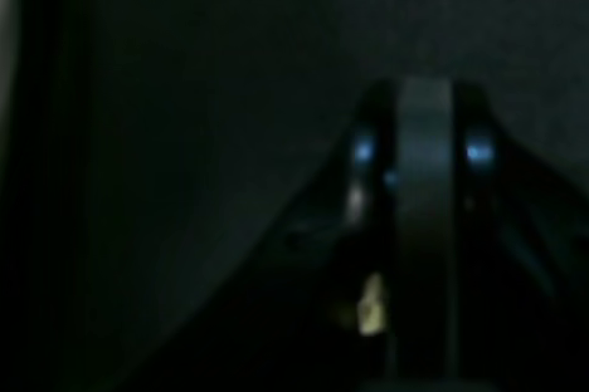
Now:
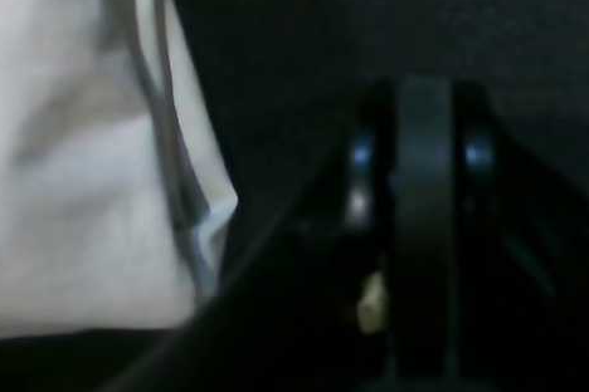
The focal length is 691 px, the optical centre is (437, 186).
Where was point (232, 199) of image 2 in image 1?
hidden
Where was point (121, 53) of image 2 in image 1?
moved
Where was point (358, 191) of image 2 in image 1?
on the gripper
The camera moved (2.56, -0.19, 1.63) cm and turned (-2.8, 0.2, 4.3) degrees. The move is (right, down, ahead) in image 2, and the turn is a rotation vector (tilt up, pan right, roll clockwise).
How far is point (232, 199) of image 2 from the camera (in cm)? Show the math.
In image 1: hidden, so can't triangulate
Depth ≈ 18.2 cm
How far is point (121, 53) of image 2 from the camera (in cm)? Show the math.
In image 1: it moved, so can't triangulate
Depth ≈ 15.8 cm
